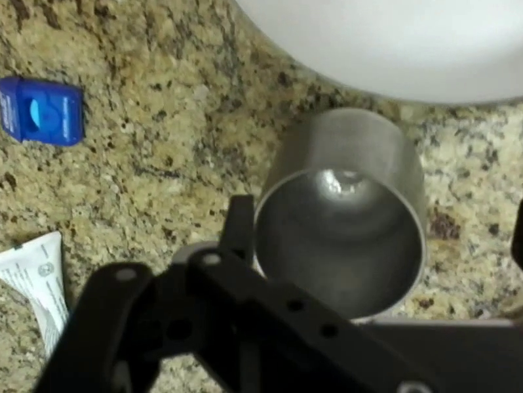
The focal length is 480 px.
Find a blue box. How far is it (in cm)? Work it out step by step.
Position in the image: (41, 111)
Endpoints: (37, 141), (44, 81)
Size in pixels = sqrt((44 - 37)^2 + (141 - 81)^2) = 60 px
Actual size ≈ 4.1 cm
Distance from the camera = focal length * actual size / size in pixels = 480 * 4.1 / 60 = 32.8 cm
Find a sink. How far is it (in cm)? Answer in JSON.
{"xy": [417, 18], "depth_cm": 28.4}
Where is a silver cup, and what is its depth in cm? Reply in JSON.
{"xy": [342, 208], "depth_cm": 30.4}
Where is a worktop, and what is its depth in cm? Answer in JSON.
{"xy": [154, 144], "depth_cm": 33.3}
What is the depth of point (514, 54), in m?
0.281
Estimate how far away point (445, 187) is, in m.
0.311
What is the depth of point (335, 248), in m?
0.280
